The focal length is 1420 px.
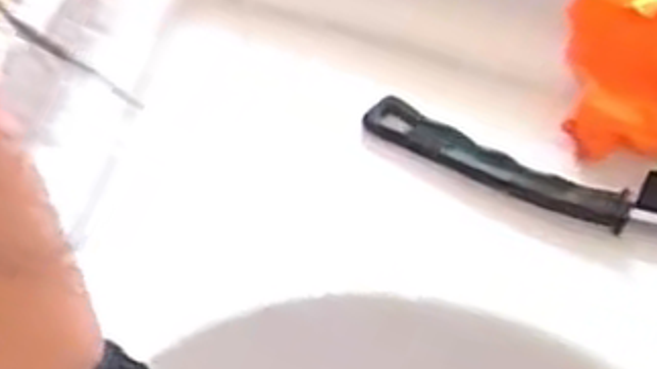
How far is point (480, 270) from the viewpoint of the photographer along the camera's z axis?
1.771 ft

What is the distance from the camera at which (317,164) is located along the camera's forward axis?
1.842 feet

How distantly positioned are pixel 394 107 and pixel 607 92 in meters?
0.082

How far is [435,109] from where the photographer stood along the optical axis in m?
0.563

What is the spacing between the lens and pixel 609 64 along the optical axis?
542 millimetres

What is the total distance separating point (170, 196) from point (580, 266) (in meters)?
0.162

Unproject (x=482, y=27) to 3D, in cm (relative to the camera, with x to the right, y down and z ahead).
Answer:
(6.0, -6.2, 55.7)

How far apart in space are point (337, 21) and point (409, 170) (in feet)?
0.223

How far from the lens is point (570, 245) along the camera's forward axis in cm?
54.0

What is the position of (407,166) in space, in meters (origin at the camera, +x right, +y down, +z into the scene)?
(0.031, -0.007, 0.556)

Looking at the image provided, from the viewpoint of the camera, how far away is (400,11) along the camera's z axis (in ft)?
1.851

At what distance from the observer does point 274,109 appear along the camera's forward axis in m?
0.565

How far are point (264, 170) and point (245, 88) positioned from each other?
0.112 ft

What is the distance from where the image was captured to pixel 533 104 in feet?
1.830

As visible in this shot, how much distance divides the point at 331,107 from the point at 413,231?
60 millimetres

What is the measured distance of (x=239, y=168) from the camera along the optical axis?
56.1cm

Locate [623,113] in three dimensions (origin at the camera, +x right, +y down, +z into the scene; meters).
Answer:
(0.112, -0.027, 0.541)

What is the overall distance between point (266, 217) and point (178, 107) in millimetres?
57
